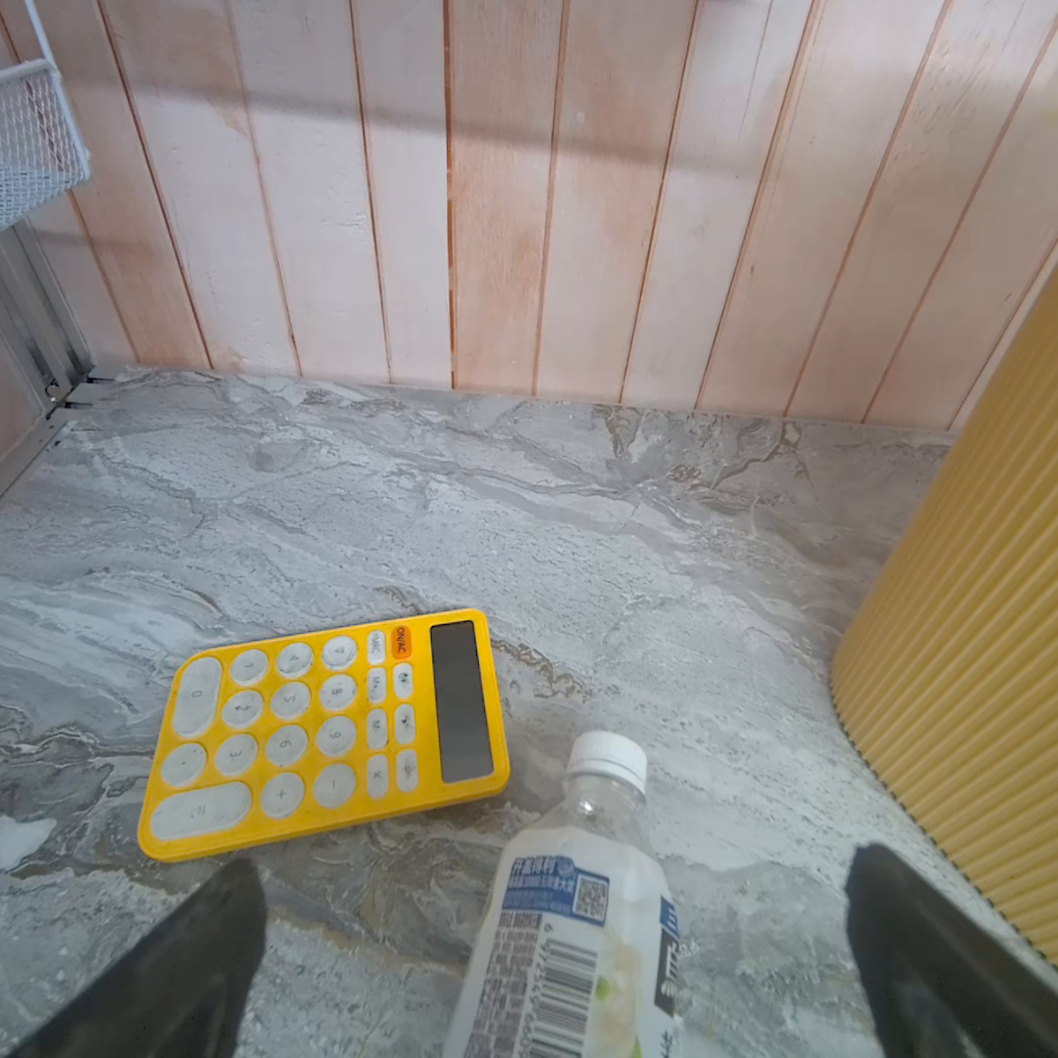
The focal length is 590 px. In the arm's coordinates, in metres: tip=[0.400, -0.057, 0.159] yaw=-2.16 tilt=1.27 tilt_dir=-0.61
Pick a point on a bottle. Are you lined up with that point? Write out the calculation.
Bottle: at (569, 989)
Spot straight below the gripper: (528, 999)
Gap right in the image ≈ 0.011 m
Gap up in the image ≈ 0.002 m
Image right, in the arm's axes = (cos(yaw), sin(yaw)) = (cos(-2.16), sin(-2.16)) = (-0.556, -0.831)
Image up, in the arm's axes = (-sin(yaw), cos(yaw)) = (0.831, -0.556)
Move = gap right * image right + gap up * image up = 0.011 * (-0.556, -0.831) + 0.002 * (0.831, -0.556) = (-0.004, -0.010) m
Goal = tip + move = (0.400, -0.057) + (-0.004, -0.010) = (0.396, -0.067) m
Length of the move = sqrt((-0.004)^2 + (-0.010)^2) = 0.011 m
Lined up (within 0.02 m)? 0.011 < 0.02, so yes
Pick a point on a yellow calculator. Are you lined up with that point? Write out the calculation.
Yellow calculator: at (346, 725)
Spot straight below the gripper: (528, 999)
Gap right in the image ≈ -0.077 m
Gap up in the image ≈ 0.093 m
Image right, in the arm's axes = (cos(yaw), sin(yaw)) = (cos(-2.16), sin(-2.16)) = (-0.556, -0.831)
Image up, in the arm's axes = (-sin(yaw), cos(yaw)) = (0.831, -0.556)
Move = gap right * image right + gap up * image up = -0.077 * (-0.556, -0.831) + 0.093 * (0.831, -0.556) = (0.120, 0.012) m
Goal = tip + move = (0.400, -0.057) + (0.120, 0.012) = (0.520, -0.045) m
Length of the move = sqrt(0.120^2 + 0.012^2) = 0.121 m
Lined up (within 0.02 m)? 0.121 >= 0.02, so no
